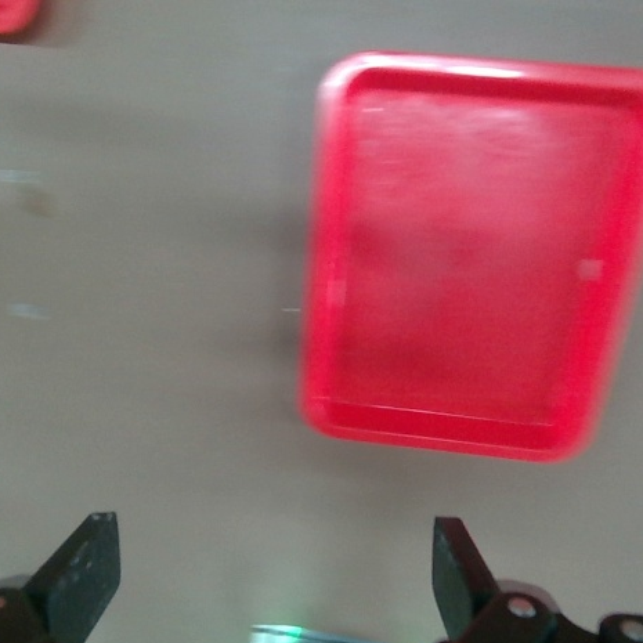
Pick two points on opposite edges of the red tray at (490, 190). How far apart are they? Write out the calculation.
Actual size ≈ 32.9 cm
Edge pixels: (480, 452), (505, 60)
Size in pixels = √((505 - 480)² + (452 - 60)²) = 393 px
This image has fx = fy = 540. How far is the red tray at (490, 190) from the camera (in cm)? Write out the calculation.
Distance from the camera = focal length · actual size / size in pixels = 540 · 32.9 / 393 = 45.2 cm
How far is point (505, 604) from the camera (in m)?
0.105
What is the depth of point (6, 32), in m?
0.419
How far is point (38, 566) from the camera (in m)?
0.655
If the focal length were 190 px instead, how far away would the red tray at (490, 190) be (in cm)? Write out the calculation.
Distance from the camera = focal length · actual size / size in pixels = 190 · 32.9 / 393 = 15.9 cm
